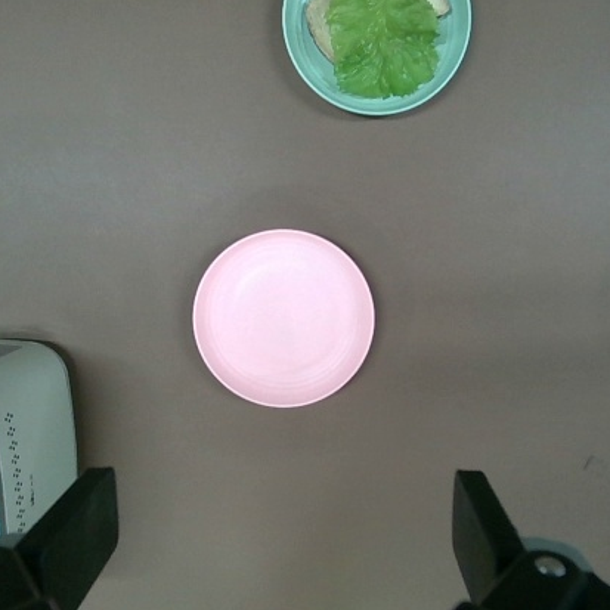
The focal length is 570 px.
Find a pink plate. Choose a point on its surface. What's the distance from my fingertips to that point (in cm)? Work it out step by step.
Where the fingertips would meet: pixel (284, 505), depth ≈ 16.4 cm
Pink plate: pixel (284, 318), depth ≈ 64.7 cm
Ahead = object depth − fingertip depth = 64.7 − 16.4 = 48.3 cm
Right of the fingertips ≈ -3.1 cm
Down from the fingertips ≈ -2.9 cm
Total distance = √(ahead² + right² + down²) = √(48.3² + (-3.1)² + (-2.9)²) = 48.5 cm
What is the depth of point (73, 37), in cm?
61.4
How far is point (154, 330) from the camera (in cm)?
65.1
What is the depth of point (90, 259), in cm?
64.1
